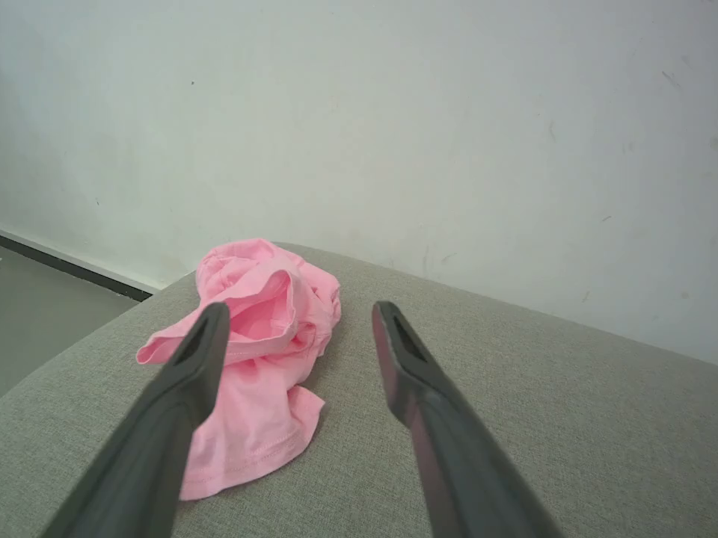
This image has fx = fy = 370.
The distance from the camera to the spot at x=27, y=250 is 1083 mm.
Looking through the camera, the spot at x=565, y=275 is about 653 mm away.
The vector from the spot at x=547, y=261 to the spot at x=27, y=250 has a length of 1465 mm.
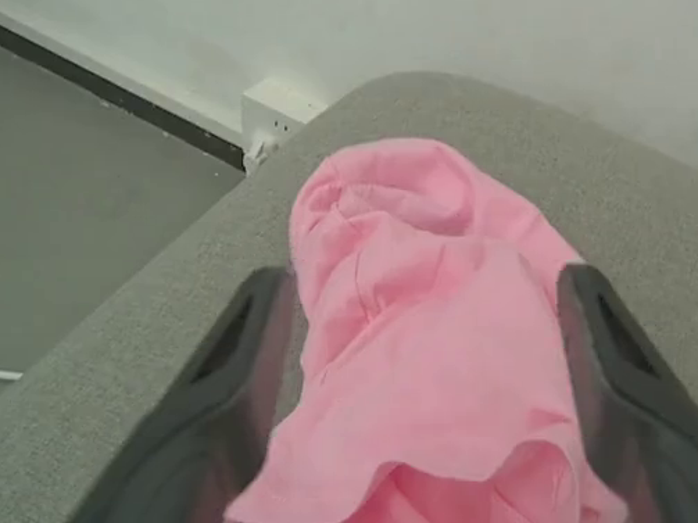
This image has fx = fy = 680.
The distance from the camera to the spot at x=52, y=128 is 988 mm.
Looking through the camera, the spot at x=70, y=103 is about 1026 mm away.
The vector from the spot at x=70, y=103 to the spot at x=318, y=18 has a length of 475 mm.
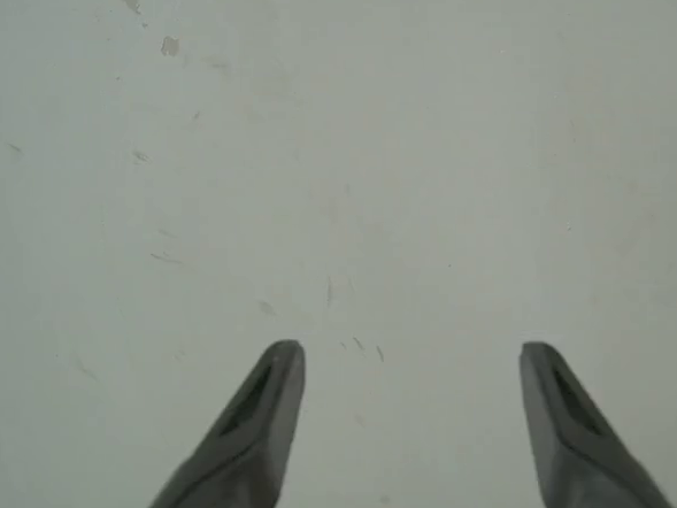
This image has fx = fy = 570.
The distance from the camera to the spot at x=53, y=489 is 625 mm.
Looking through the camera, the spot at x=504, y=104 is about 471 mm away.
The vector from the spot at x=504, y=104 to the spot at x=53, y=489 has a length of 598 mm.
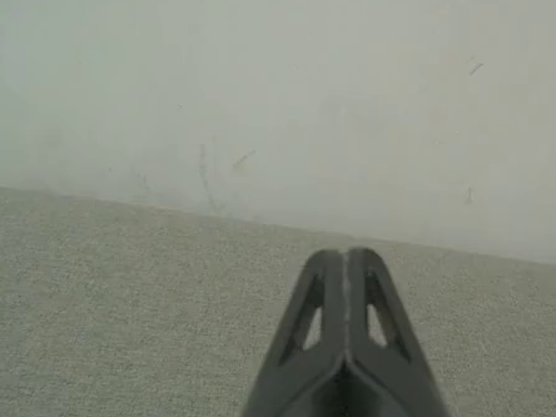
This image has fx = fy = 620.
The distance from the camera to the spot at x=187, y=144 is 612 mm.
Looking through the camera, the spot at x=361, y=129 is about 583 mm away.
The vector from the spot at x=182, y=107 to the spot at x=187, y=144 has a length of 38 mm.
